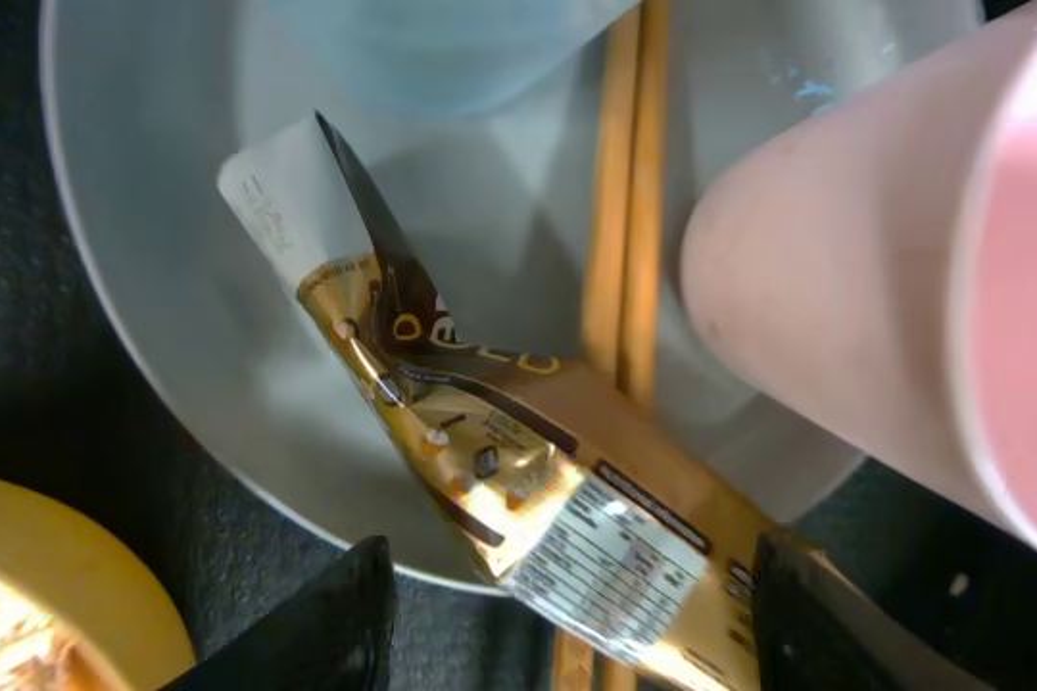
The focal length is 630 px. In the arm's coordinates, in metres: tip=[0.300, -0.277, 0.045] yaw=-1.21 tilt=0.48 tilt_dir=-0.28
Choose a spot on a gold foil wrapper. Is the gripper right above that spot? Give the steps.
Gold foil wrapper: pixel (540, 471)
Where the gripper would land: (555, 545)
Gap right in the image ≈ -0.003 m
Gap up in the image ≈ 0.013 m
Image right, in the arm's axes = (cos(yaw), sin(yaw)) = (cos(-1.21), sin(-1.21)) = (0.353, -0.936)
Image up, in the arm's axes = (-sin(yaw), cos(yaw)) = (0.936, 0.353)
Move = gap right × image right + gap up × image up = -0.003 × (0.353, -0.936) + 0.013 × (0.936, 0.353) = (0.011, 0.007) m
Goal = tip + move = (0.300, -0.277) + (0.011, 0.007) = (0.311, -0.270) m
Length of the move = √(0.011² + 0.007²) = 0.013 m
Lined up (within 0.02 m)? 0.013 < 0.02, so yes
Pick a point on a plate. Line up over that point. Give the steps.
Plate: pixel (173, 325)
Where the gripper would land: (555, 545)
Gap right in the image ≈ -0.064 m
Gap up in the image ≈ 0.036 m
Image right, in the arm's axes = (cos(yaw), sin(yaw)) = (cos(-1.21), sin(-1.21)) = (0.353, -0.936)
Image up, in the arm's axes = (-sin(yaw), cos(yaw)) = (0.936, 0.353)
Move = gap right × image right + gap up × image up = -0.064 × (0.353, -0.936) + 0.036 × (0.936, 0.353) = (0.011, 0.073) m
Goal = tip + move = (0.300, -0.277) + (0.011, 0.073) = (0.311, -0.204) m
Length of the move = √(0.011² + 0.073²) = 0.074 m
Lined up before moving (within 0.02 m)? 0.074 ≥ 0.02, so no
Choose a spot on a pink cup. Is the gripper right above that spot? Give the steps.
Pink cup: pixel (886, 288)
Where the gripper would land: (555, 545)
Gap right in the image ≈ 0.030 m
Gap up in the image ≈ 0.043 m
Image right, in the arm's axes = (cos(yaw), sin(yaw)) = (cos(-1.21), sin(-1.21)) = (0.353, -0.936)
Image up, in the arm's axes = (-sin(yaw), cos(yaw)) = (0.936, 0.353)
Move = gap right × image right + gap up × image up = 0.030 × (0.353, -0.936) + 0.043 × (0.936, 0.353) = (0.051, -0.013) m
Goal = tip + move = (0.300, -0.277) + (0.051, -0.013) = (0.351, -0.290) m
Length of the move = √(0.051² + (-0.013)²) = 0.053 m
Lined up (within 0.02 m)? 0.053 ≥ 0.02, so no
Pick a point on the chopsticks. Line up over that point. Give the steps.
Chopsticks: pixel (625, 233)
Where the gripper would land: (555, 545)
Gap right in the image ≈ 0.023 m
Gap up in the image ≈ 0.055 m
Image right, in the arm's axes = (cos(yaw), sin(yaw)) = (cos(-1.21), sin(-1.21)) = (0.353, -0.936)
Image up, in the arm's axes = (-sin(yaw), cos(yaw)) = (0.936, 0.353)
Move = gap right × image right + gap up × image up = 0.023 × (0.353, -0.936) + 0.055 × (0.936, 0.353) = (0.060, -0.002) m
Goal = tip + move = (0.300, -0.277) + (0.060, -0.002) = (0.360, -0.279) m
Length of the move = √(0.060² + (-0.002)²) = 0.060 m
Lined up before moving (within 0.02 m)? 0.060 ≥ 0.02, so no
